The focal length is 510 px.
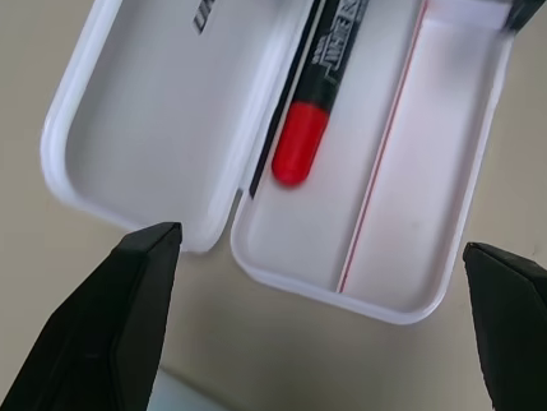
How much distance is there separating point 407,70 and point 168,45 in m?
0.10

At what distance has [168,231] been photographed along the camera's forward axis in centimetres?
11.4

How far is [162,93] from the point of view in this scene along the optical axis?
0.511ft

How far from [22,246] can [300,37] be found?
0.492 feet

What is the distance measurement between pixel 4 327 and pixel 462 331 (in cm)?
18.6

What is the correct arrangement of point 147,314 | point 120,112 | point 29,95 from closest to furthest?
point 147,314 → point 120,112 → point 29,95

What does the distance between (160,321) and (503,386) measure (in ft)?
0.23

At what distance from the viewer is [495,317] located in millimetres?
101

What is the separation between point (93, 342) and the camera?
77 millimetres

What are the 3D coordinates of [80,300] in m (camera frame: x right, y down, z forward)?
(-0.033, 0.016, 0.086)

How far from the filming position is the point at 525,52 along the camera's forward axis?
20.4 centimetres

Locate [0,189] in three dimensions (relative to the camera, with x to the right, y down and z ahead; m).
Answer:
(-0.125, -0.007, 0.234)

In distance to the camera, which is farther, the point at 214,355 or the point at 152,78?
the point at 214,355

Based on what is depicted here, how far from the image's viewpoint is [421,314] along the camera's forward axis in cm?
18.2

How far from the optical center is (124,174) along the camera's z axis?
14.5 cm

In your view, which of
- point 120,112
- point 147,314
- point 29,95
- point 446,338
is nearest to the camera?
point 147,314

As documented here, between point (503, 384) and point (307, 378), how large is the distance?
100mm

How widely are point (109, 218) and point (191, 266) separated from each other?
0.230 ft

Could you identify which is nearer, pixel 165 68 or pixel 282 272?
pixel 165 68

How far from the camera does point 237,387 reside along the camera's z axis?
0.620 feet

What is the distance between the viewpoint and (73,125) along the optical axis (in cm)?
12.6

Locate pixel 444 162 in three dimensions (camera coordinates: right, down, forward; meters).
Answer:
(0.066, -0.017, 0.196)

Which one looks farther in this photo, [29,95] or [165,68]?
[29,95]
